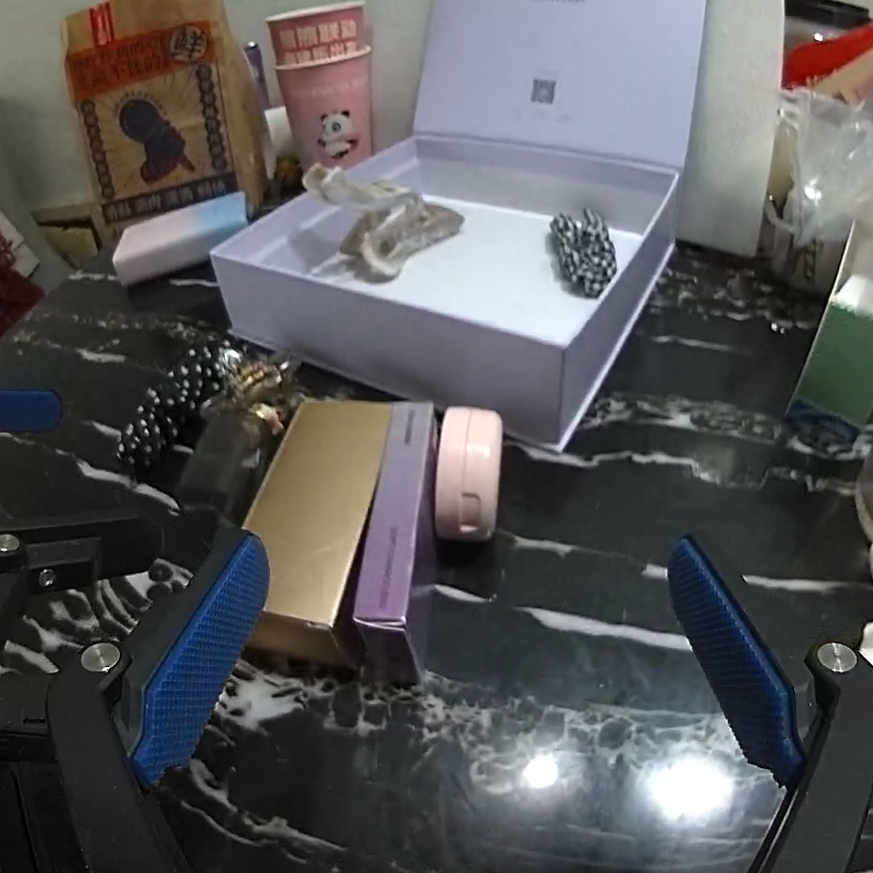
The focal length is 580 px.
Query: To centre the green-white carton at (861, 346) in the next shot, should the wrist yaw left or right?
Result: Right.
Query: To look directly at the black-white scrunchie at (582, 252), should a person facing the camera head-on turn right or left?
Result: Left.
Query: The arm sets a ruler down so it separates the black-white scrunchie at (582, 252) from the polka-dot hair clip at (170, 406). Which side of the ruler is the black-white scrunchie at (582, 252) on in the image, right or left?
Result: Right.
